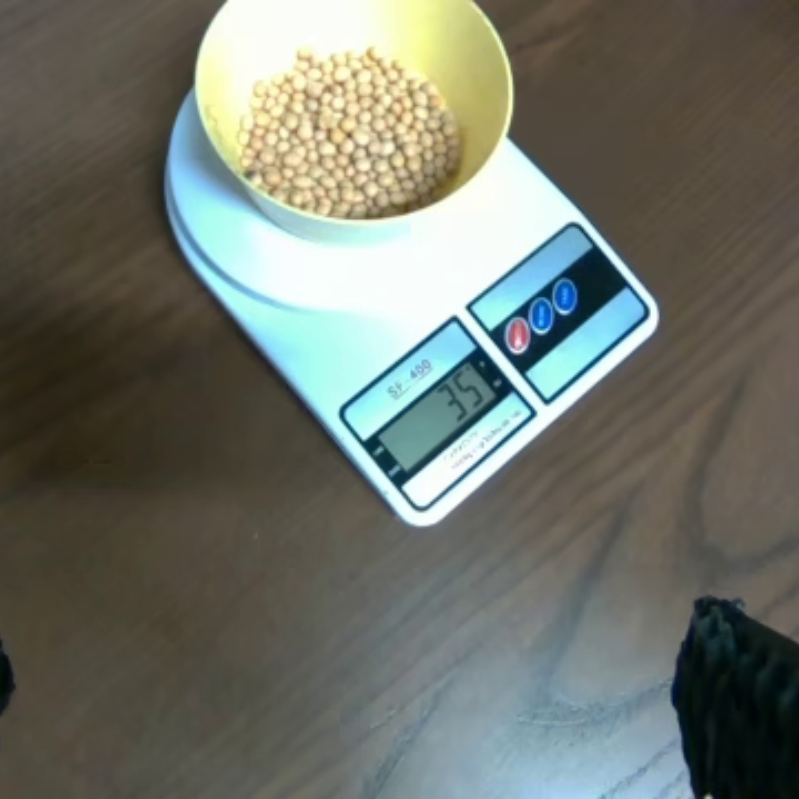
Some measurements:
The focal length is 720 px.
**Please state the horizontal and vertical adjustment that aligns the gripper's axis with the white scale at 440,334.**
4.1 centimeters right; 3.9 centimeters down

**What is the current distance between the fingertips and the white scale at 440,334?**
22.7 centimeters

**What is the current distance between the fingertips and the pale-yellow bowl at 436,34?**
27.7 centimeters

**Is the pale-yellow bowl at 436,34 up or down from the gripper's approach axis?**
up

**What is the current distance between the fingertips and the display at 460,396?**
22.0 centimeters

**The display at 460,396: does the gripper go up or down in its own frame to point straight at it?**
down

